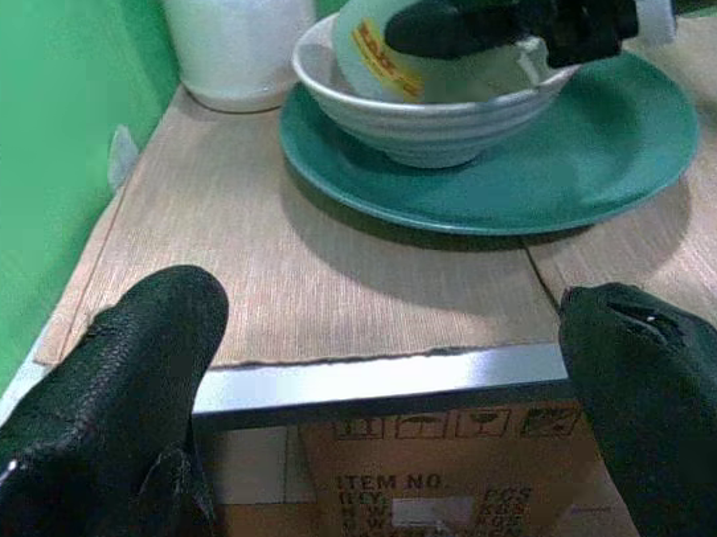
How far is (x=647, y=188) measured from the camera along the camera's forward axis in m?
0.261

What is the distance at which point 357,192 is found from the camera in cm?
28.9

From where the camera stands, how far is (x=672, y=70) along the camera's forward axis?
0.388 metres

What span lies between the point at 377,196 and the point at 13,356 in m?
0.193

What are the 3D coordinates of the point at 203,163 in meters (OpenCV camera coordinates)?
(-0.098, -0.067, 0.337)

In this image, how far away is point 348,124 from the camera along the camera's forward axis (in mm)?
265

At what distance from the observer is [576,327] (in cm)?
9.5

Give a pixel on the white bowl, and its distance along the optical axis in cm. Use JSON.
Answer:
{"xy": [447, 132], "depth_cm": 25.1}

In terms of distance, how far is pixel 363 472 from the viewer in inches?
23.23

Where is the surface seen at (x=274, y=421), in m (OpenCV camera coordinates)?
(-0.035, 0.064, 0.228)

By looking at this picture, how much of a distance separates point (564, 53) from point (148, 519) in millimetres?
197

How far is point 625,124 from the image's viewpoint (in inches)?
12.39

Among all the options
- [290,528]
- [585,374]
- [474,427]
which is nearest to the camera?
[585,374]

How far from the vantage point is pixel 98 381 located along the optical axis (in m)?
0.063

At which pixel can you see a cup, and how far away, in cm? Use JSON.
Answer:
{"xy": [373, 23], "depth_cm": 24.8}

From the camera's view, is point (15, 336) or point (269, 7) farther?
point (269, 7)

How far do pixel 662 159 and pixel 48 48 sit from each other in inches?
12.53

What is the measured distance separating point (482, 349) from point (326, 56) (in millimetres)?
195

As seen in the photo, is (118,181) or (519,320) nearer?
(519,320)
